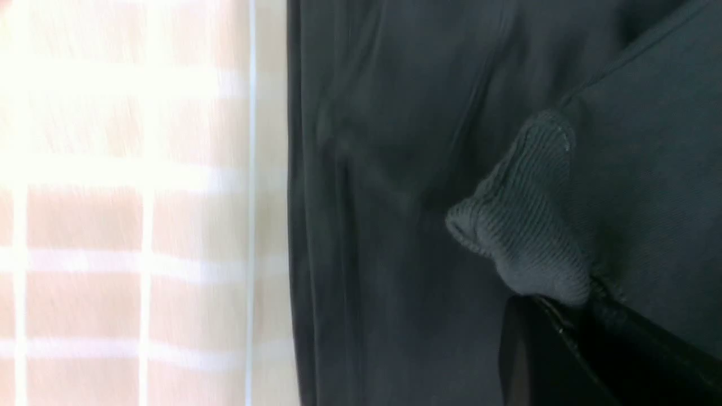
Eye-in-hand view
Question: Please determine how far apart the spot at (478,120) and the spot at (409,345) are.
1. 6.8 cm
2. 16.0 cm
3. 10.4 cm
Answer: 3

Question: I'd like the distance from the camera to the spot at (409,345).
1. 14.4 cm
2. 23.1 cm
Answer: 2

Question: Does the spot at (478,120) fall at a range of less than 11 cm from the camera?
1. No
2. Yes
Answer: 1

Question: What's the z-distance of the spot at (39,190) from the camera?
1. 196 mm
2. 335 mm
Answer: 1

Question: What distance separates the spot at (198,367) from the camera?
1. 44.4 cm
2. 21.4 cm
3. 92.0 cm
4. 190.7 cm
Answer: 2

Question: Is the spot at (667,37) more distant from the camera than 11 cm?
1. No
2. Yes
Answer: 2

